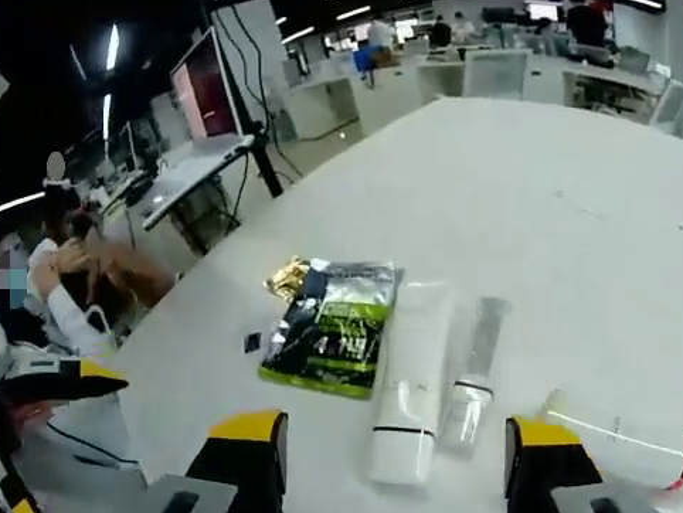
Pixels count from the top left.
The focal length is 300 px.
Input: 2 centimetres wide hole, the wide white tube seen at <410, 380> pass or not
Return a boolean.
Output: false
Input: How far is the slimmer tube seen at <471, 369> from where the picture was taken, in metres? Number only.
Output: 0.198
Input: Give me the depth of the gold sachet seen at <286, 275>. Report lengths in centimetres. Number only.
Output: 36.5
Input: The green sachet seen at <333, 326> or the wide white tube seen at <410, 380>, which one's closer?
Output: wide white tube
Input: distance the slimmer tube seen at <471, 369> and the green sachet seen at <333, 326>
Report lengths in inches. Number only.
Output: 5.7
